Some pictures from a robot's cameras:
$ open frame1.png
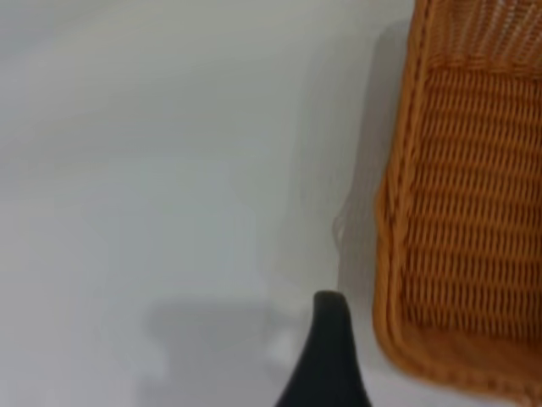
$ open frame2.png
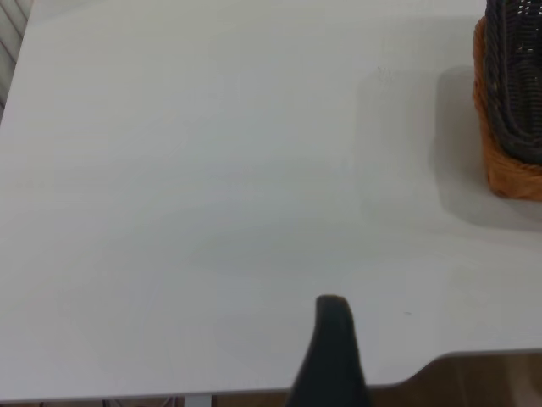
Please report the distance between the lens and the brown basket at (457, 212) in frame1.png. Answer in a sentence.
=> The z-distance from the camera to the brown basket at (457, 212) in frame1.png is 41.2 cm.
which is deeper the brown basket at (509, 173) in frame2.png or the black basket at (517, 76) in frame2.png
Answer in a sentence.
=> Comparing the black basket at (517, 76) in frame2.png and the brown basket at (509, 173) in frame2.png, the more distant object is the black basket.
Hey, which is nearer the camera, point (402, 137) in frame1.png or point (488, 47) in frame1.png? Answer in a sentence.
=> The nearer to the camera, of point (402, 137) in frame1.png and point (488, 47) in frame1.png, is point (402, 137) in frame1.png.
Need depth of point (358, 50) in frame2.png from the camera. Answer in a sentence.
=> Looking through the camera, point (358, 50) in frame2.png is about 62.0 cm away.
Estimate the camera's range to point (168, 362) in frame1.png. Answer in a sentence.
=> Relative to the camera, point (168, 362) in frame1.png sits at a depth of 40.1 cm.
